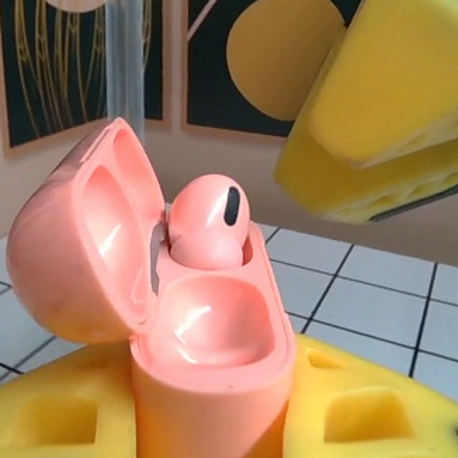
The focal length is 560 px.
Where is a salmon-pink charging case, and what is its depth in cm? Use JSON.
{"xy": [211, 336], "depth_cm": 7.7}
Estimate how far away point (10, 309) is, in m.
0.555
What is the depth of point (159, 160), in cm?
90.2
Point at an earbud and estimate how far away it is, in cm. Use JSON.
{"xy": [208, 221], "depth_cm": 9.4}
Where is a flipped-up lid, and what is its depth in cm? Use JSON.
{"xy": [79, 238], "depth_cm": 6.3}
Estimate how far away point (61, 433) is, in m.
0.070
